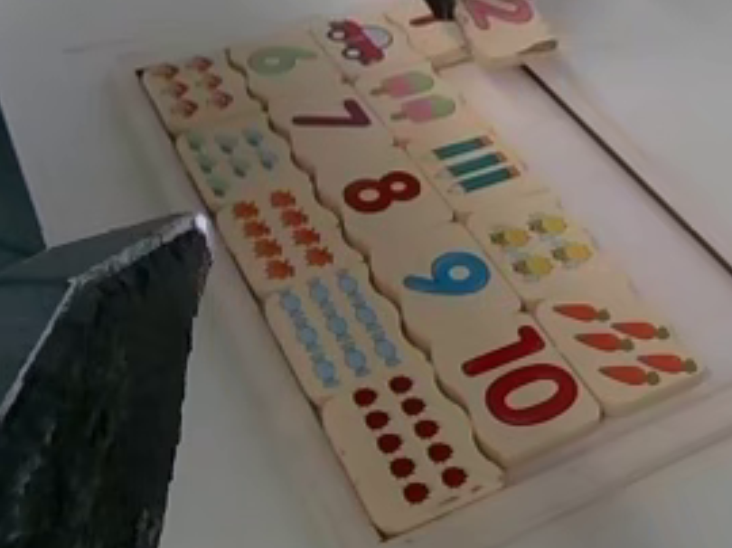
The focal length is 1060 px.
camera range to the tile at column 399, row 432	22.5 centimeters
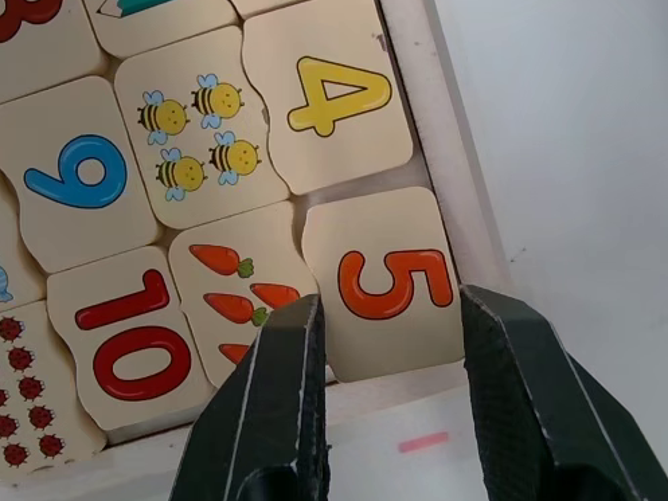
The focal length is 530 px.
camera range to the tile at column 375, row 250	10.0 centimeters
